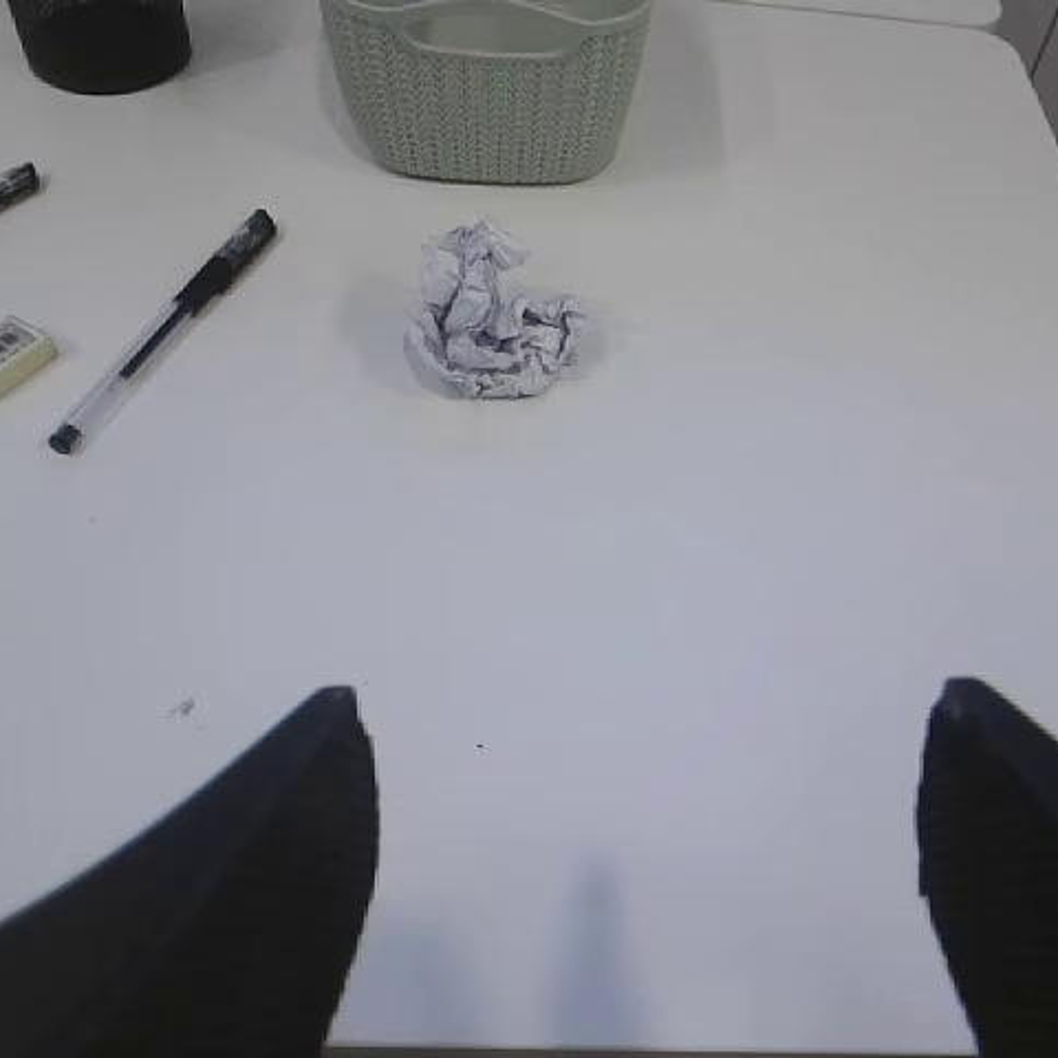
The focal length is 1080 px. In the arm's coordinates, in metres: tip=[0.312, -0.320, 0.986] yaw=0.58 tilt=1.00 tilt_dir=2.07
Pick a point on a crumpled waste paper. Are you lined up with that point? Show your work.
Crumpled waste paper: at (490, 329)
Going straight down, the gripper lands at: (539, 999)
Offset right in the picture ≈ -0.030 m
Offset up in the picture ≈ 0.239 m
Picture right, in the arm's axes = (cos(yaw), sin(yaw)) = (cos(0.58), sin(0.58)) = (0.836, 0.548)
Picture up, in the arm's axes = (-sin(yaw), cos(yaw)) = (-0.548, 0.836)
Move = offset right × picture right + offset up × picture up = -0.030 × (0.836, 0.548) + 0.239 × (-0.548, 0.836) = (-0.156, 0.183) m
Target = tip + move = (0.312, -0.320) + (-0.156, 0.183) = (0.156, -0.137) m
Length of the move = √((-0.156)² + 0.183²) = 0.240 m
Lined up (within 0.02 m)? 0.240 ≥ 0.02, so no
